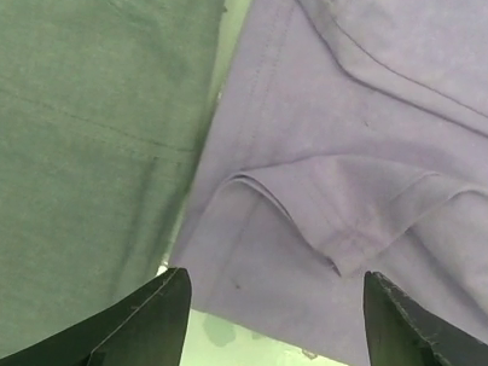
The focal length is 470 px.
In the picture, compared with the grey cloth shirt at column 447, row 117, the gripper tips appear lower.
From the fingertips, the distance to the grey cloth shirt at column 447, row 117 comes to 5 in.
